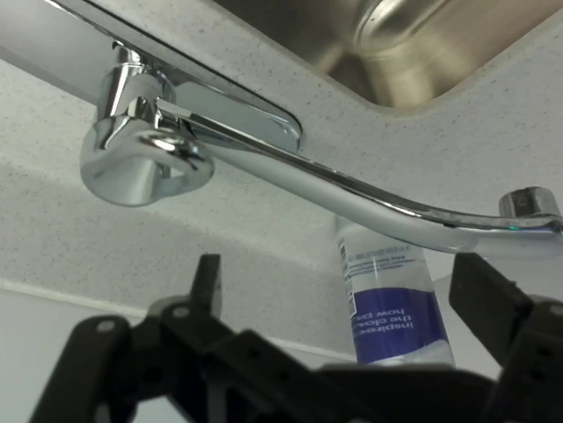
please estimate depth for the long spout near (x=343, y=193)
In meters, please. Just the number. 0.209
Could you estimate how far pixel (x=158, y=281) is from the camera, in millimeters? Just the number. 374
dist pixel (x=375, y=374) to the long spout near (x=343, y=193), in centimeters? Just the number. 12.3
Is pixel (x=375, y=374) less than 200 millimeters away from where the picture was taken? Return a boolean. True
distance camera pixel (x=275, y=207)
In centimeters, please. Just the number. 41.4
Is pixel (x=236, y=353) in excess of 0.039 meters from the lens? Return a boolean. True
